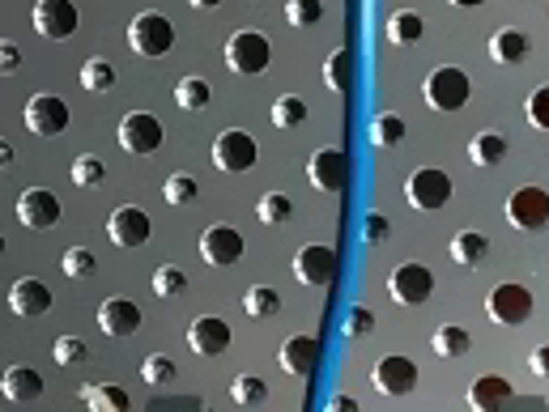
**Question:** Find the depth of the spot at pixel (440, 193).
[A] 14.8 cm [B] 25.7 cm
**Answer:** [B]

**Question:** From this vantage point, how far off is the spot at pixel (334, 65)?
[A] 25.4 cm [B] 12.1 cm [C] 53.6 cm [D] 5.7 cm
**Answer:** [A]

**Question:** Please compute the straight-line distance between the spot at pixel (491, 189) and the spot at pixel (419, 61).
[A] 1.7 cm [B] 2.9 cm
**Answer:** [B]

